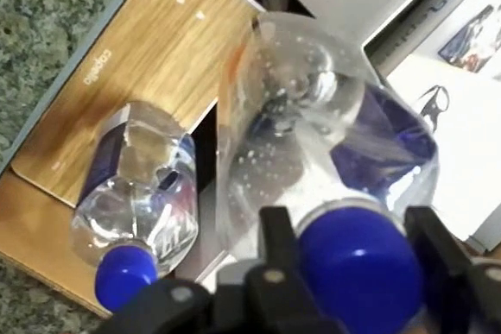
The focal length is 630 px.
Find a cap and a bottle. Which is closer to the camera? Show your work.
Cap: at (358, 261), depth ≈ 14.3 cm
Bottle: at (136, 225), depth ≈ 33.7 cm
Compare the depths: 14.3 < 33.7
Closer to the camera: cap
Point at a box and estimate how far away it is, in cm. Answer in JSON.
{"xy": [16, 225], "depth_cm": 42.4}
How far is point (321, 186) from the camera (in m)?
0.178
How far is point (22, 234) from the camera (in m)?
0.420
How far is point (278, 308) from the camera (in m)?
0.115
